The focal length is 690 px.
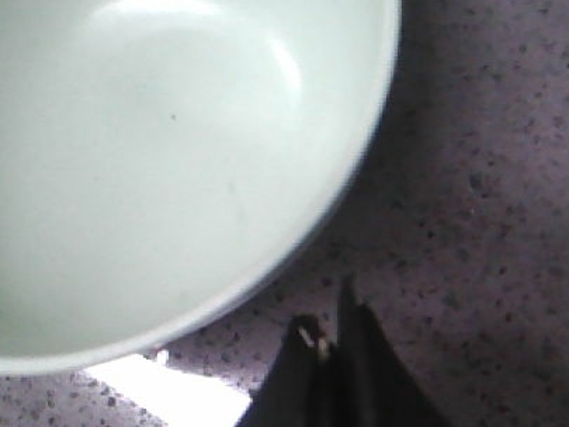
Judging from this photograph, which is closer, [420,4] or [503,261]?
[503,261]

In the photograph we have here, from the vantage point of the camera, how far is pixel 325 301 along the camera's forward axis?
172mm

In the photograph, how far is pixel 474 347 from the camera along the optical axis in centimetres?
16.2

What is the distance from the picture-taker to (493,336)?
162 millimetres

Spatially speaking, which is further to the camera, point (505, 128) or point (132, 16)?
point (132, 16)

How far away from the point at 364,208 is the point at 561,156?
50 millimetres

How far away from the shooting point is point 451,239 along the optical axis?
169 millimetres

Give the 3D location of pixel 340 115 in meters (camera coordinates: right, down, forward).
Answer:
(0.013, -0.023, 0.162)

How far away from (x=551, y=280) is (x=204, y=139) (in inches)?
3.74

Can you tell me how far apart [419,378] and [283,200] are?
0.054 m

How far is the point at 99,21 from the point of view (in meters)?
0.196

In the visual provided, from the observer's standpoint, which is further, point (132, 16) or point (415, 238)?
point (132, 16)

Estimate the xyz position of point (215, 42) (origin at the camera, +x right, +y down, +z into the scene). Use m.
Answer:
(-0.019, -0.047, 0.190)

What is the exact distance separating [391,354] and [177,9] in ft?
0.430

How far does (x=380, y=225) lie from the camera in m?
0.174

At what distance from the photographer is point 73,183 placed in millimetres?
188

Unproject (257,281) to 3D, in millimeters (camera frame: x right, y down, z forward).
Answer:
(-4, 11, 114)

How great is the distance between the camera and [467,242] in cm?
16.8

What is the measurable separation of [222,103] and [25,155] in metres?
0.053

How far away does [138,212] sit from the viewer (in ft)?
0.605
